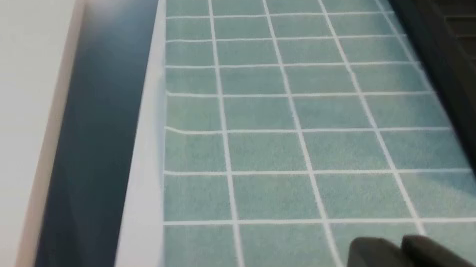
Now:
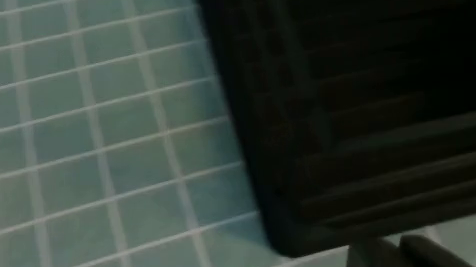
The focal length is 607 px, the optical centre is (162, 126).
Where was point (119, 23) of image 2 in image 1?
[313, 14]
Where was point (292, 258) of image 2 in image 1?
out of view
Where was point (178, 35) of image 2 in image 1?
[374, 28]
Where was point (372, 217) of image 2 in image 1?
out of view
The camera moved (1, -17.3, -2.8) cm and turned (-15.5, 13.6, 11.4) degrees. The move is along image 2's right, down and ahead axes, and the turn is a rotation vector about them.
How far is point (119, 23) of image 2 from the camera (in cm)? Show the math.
Same point in image 1: (313, 14)
Lens distortion: small
Corrected for the turn = (313, 14) rotated by (15.5, -13.6, -11.4) degrees = (129, -179)
Disparity in y = -179 − 23 = -202 px
Pixels from centre = -179 − 126 = -305 px
Depth = (focal length × move down − pixels from centre × move ahead) ÷ disparity = (607 × (-17.3) − (-305) × (-2.8)) ÷ (-202) = (-10501.1 − 854) ÷ (-202) = -11355.1 ÷ (-202) = 56.2 cm
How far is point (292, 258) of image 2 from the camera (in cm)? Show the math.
Same point in image 1: out of view, so can't triangulate
Estimated depth ≈ 41.9 cm
